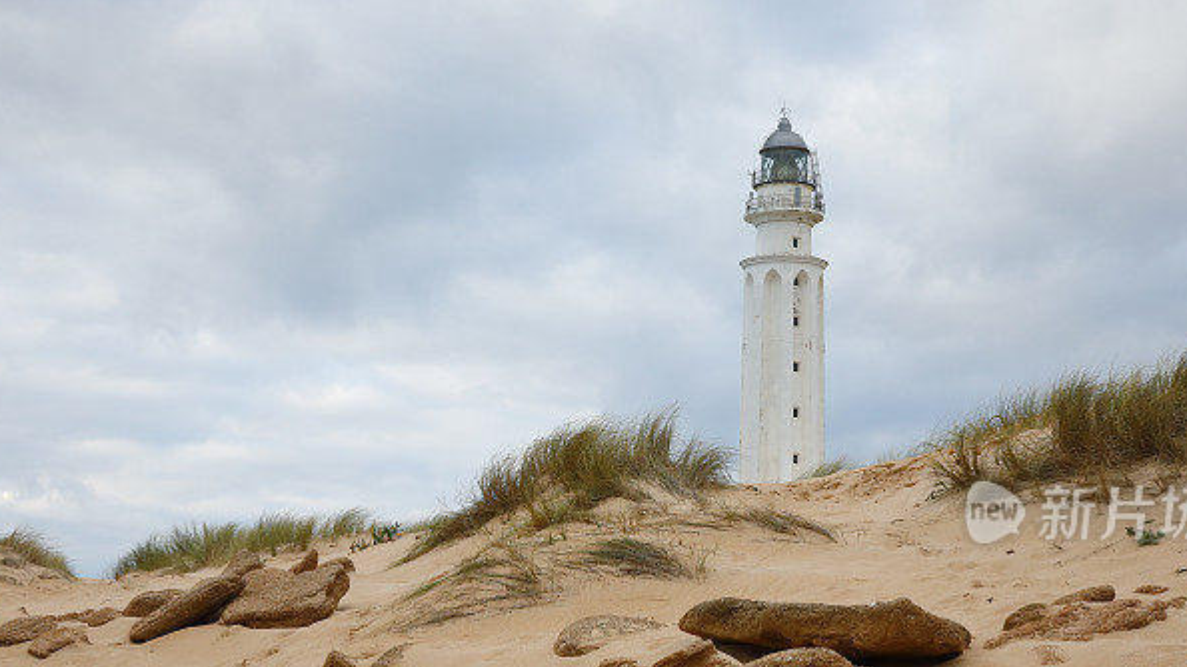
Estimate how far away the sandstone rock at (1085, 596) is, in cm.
810.2
